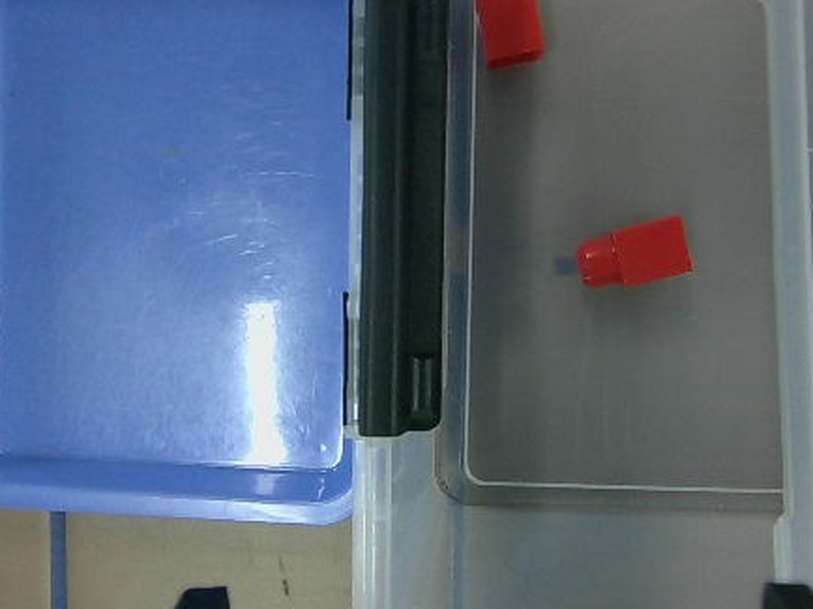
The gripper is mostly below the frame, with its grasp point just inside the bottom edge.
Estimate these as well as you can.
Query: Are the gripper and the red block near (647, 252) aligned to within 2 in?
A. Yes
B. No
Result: B
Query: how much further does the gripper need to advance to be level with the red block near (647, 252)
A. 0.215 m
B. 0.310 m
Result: B
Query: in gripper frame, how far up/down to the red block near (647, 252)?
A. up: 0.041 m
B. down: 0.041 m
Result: A
